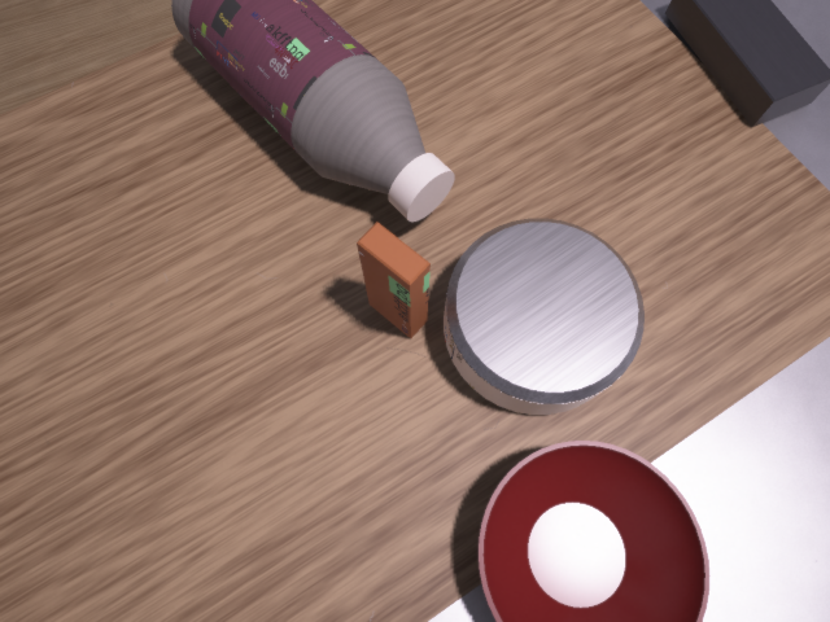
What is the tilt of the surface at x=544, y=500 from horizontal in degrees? 41°
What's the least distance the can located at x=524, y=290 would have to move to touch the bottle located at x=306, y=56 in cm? 3.0 centimetres
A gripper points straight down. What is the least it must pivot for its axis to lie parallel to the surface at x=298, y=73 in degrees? 66°
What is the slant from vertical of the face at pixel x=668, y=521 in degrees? 39°
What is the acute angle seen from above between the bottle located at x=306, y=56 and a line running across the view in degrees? 48°
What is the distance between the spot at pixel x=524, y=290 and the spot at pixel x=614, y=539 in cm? 11.1 centimetres
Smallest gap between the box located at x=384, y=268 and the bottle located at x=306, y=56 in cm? 2.6 centimetres
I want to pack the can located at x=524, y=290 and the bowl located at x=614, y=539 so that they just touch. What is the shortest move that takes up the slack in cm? 1.5 centimetres
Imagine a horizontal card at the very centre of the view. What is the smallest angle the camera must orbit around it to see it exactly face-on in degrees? 20°
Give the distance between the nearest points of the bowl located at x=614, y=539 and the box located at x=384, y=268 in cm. 7.4 centimetres
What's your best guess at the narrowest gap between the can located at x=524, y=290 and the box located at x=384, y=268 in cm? 0.8 centimetres
